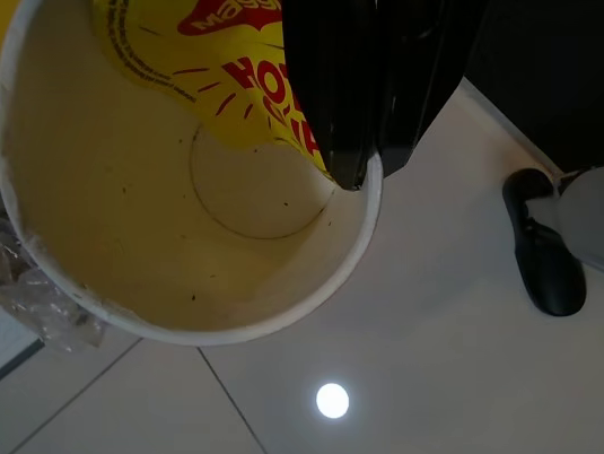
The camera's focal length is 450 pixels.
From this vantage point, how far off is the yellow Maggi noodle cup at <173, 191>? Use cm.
About 16.3 cm.
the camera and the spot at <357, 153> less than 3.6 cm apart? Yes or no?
No.
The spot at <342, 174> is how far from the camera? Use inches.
About 3.6 in.
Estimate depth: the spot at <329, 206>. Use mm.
About 157 mm.
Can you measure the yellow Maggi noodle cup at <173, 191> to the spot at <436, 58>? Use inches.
About 4.6 in.
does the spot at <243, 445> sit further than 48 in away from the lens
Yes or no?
No.
